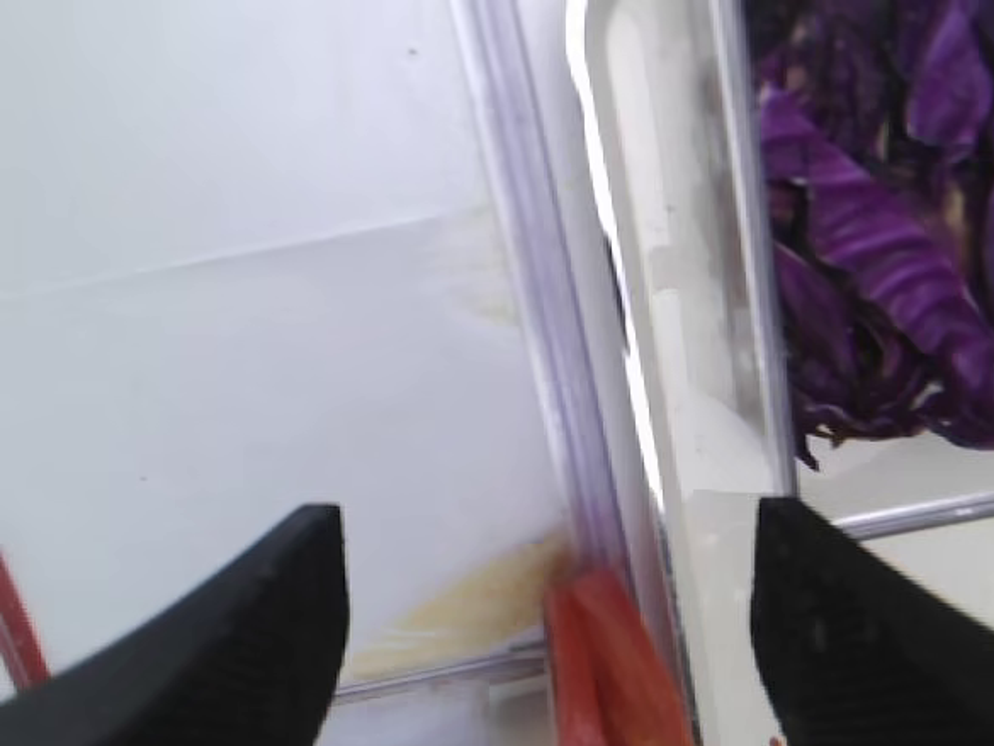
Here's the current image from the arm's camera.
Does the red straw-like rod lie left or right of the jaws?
left
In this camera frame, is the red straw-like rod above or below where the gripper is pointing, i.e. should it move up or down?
down
